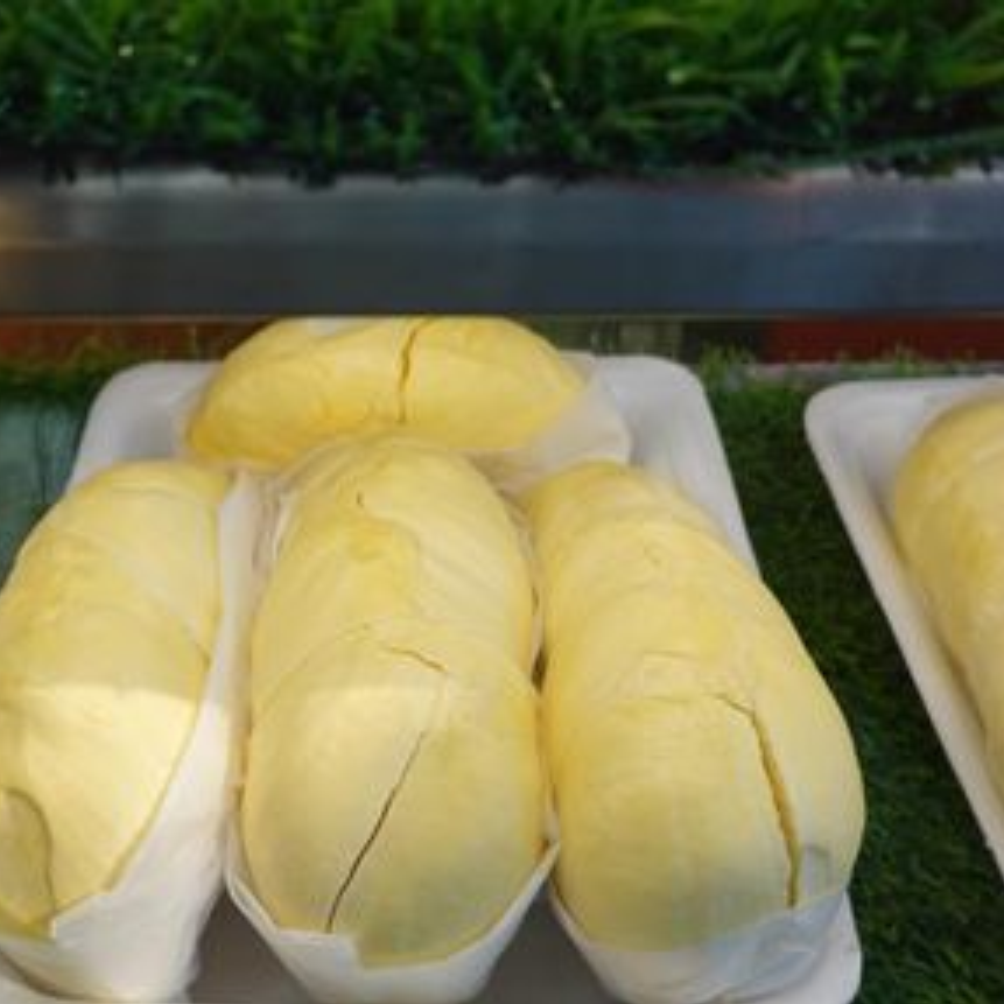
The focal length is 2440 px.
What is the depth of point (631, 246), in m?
0.484
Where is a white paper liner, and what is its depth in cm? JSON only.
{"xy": [176, 834], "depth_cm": 59.6}
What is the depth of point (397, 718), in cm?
58.7
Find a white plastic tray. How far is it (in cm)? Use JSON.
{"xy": [540, 946], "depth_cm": 62.3}
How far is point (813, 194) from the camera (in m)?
0.480
